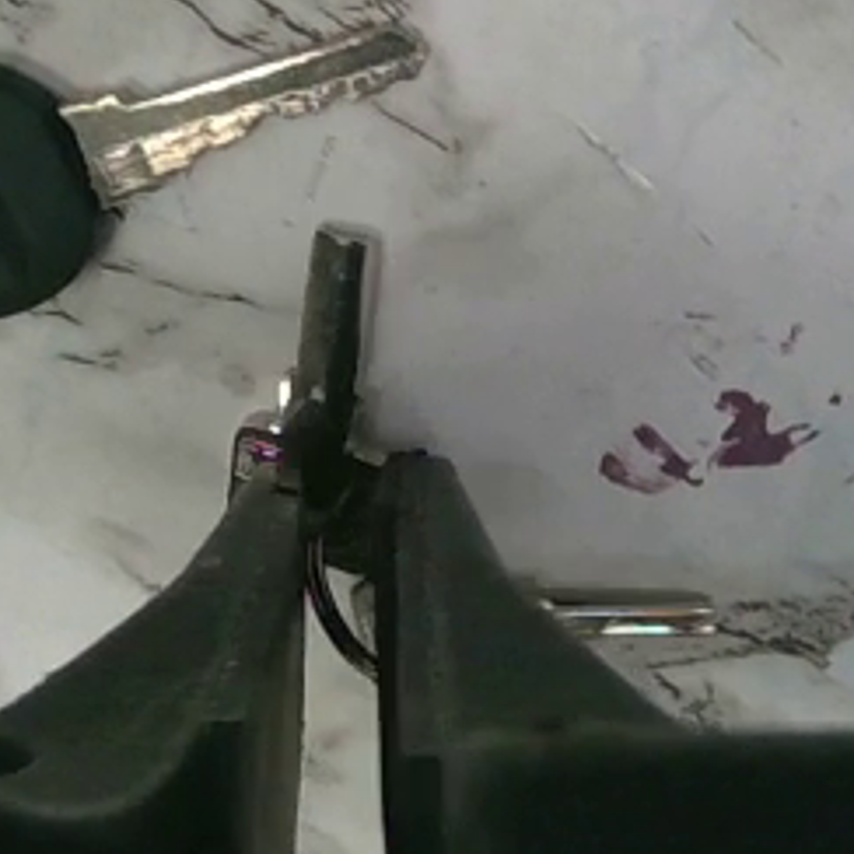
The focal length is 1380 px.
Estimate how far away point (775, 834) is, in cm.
3.2
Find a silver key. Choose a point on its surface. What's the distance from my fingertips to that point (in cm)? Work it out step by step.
Where the fingertips would meet: at (366, 491), depth ≈ 14.9 cm
Silver key: at (141, 141), depth ≈ 13.3 cm
Forward = object depth - fingertip depth = 13.3 - 14.9 = -1.6 cm
Right of the fingertips ≈ -2.1 cm
Down from the fingertips ≈ -3.6 cm
Distance = sqrt(forward^2 + right^2 + down^2) = sqrt((-1.6)^2 + (-2.1)^2 + (-3.6)^2) = 4.5 cm
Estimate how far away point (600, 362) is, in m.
0.140
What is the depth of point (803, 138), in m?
0.125
